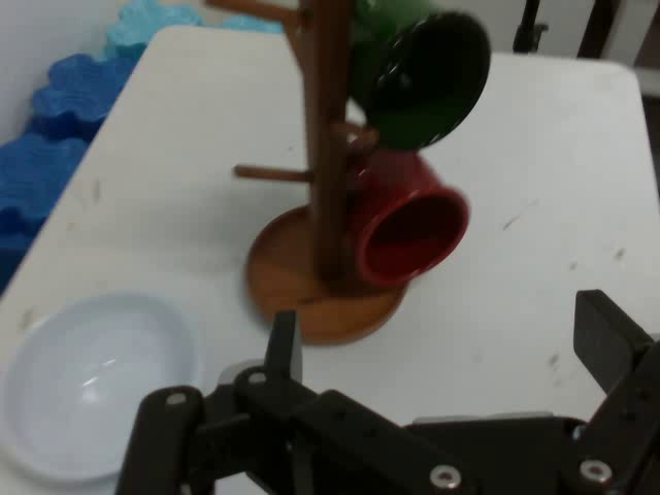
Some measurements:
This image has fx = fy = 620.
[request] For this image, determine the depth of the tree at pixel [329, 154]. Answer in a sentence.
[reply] Along the camera's viewing axis, the tree at pixel [329, 154] is 42.7 centimetres out.
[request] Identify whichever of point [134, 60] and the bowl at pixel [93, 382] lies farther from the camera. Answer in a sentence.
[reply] For point [134, 60] versus the bowl at pixel [93, 382], the deeper object is point [134, 60].
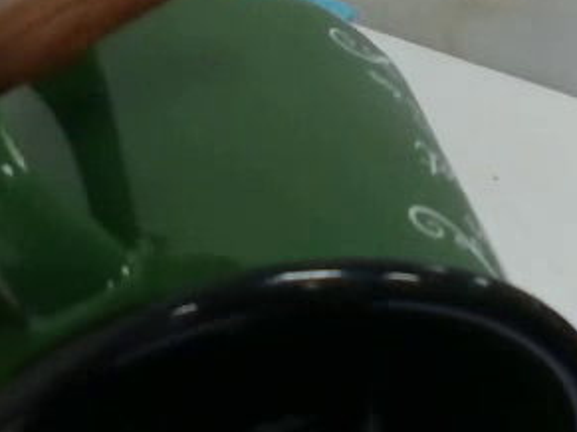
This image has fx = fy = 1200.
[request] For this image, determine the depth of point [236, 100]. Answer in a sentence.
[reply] Along the camera's viewing axis, point [236, 100] is 16.6 centimetres out.
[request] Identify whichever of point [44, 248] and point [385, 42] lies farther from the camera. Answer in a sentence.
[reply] For point [44, 248] versus point [385, 42], the deeper object is point [385, 42].
